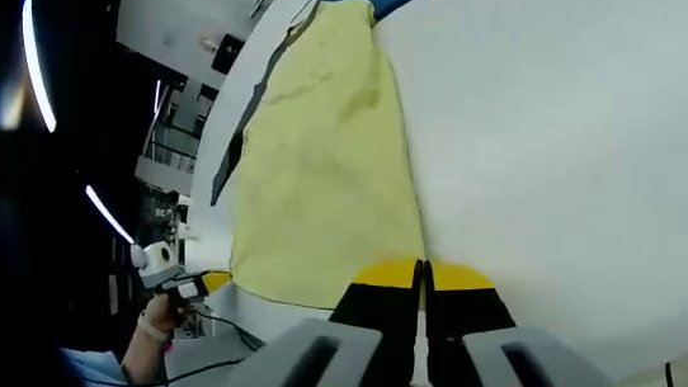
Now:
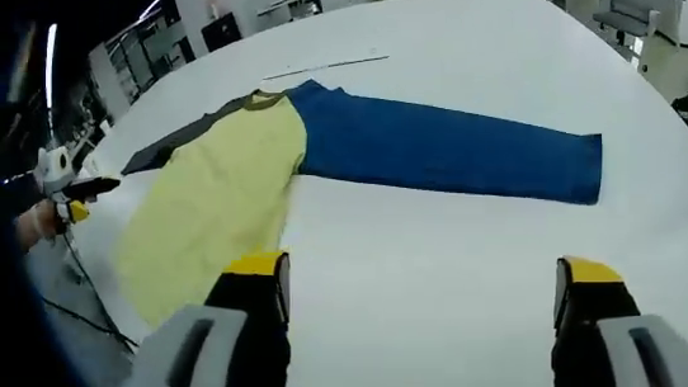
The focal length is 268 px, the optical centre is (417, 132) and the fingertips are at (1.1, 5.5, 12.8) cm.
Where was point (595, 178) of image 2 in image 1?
out of view
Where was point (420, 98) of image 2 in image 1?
out of view
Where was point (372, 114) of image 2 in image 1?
out of view
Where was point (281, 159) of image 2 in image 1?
[351, 33]
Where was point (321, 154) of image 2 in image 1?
out of view
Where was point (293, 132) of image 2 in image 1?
[349, 10]
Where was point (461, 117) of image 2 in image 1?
out of view
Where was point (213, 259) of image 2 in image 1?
[341, 151]
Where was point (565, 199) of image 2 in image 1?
out of view
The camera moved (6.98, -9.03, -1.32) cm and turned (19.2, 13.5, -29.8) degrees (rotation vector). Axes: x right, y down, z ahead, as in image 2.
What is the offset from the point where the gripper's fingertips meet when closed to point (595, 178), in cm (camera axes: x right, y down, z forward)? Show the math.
Match in image 1: out of view, so can't triangulate
Depth ≈ 19.7 cm
Right of the camera ≈ 15.8 cm
Down from the camera ≈ 4.1 cm
Offset = (right, down, depth) - fingertips = (15.8, 4.1, 19.7) - (1.1, 5.5, 12.8) = (14.7, -1.4, 6.9) cm
Is that point where the fingertips would close? no
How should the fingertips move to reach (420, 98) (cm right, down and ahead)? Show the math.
Match in image 1: out of view, so can't triangulate
Depth ≈ 34.4 cm
Right of the camera = (x - centre x) × depth / focal length = (420 - 417) × 34.4 / 268 = 0.4 cm
Down from the camera = (y - centre y) × depth / focal length = (98 - 132) × 34.4 / 268 = -4.4 cm
Offset = (right, down, depth) - fingertips = (0.4, -4.4, 34.4) - (1.1, 5.5, 12.8) = (-0.7, -9.9, 21.6) cm
Is that point where the fingertips would close? no
